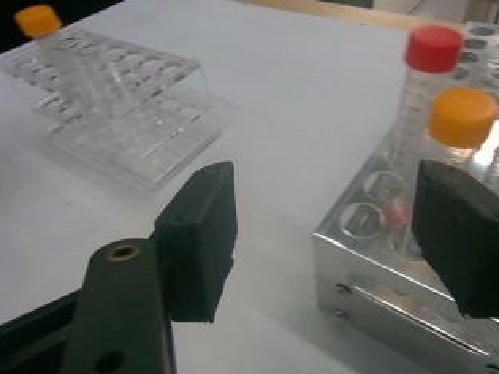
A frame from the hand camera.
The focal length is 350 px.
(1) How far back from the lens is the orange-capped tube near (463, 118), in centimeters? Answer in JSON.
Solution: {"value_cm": 10.8}
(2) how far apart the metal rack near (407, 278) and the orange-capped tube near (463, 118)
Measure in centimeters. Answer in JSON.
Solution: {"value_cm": 6.3}
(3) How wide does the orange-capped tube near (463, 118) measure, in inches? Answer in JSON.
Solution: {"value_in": 0.7}
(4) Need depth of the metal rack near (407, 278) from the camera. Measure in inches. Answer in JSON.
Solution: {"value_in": 5.3}
